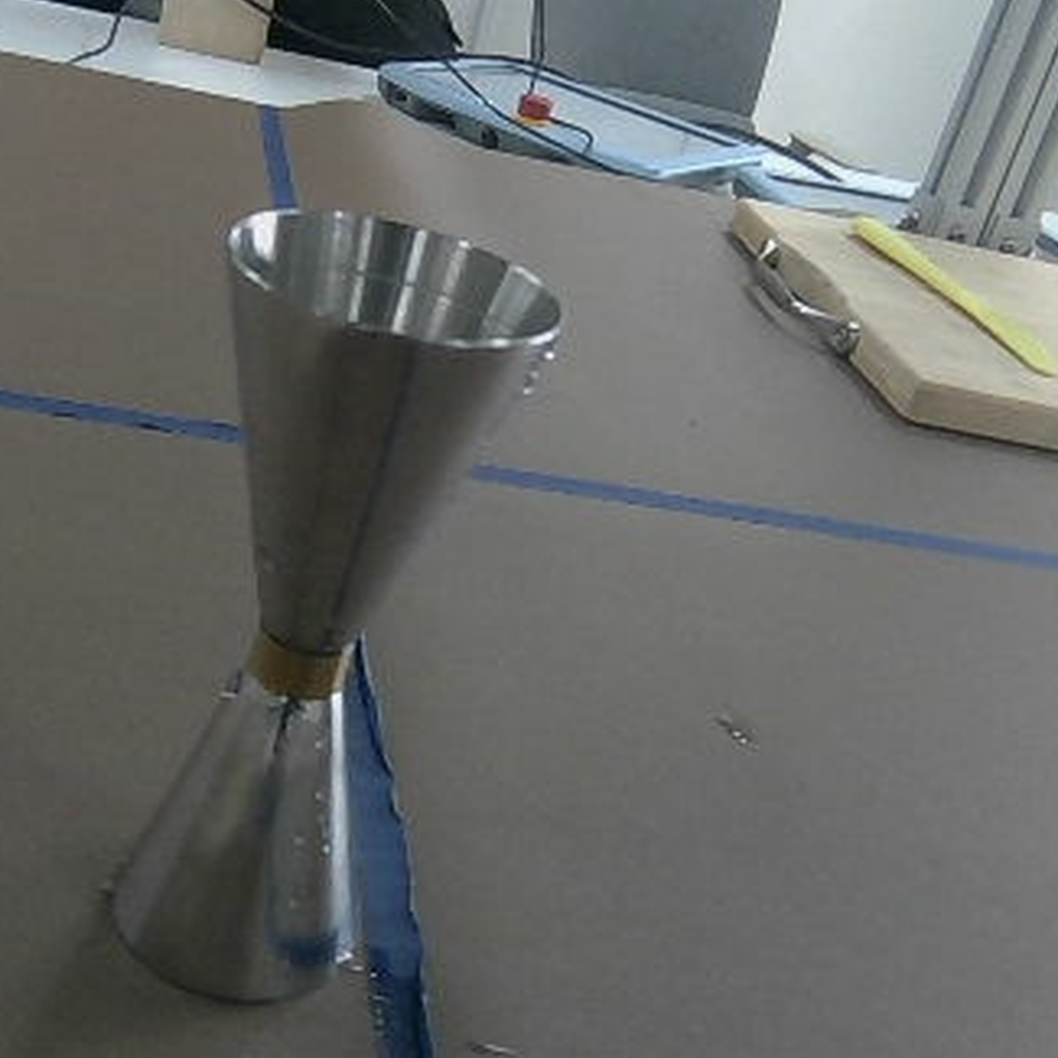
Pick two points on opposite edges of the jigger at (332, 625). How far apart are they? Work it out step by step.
True span: about 12.2 cm
Endpoints: (268, 996), (403, 226)
Span in pixels = sqrt((403 - 268)^2 + (996 - 226)^2) = 782 px
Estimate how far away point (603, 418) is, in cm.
50.1
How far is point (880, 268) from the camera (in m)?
0.696
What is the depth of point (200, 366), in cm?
46.2
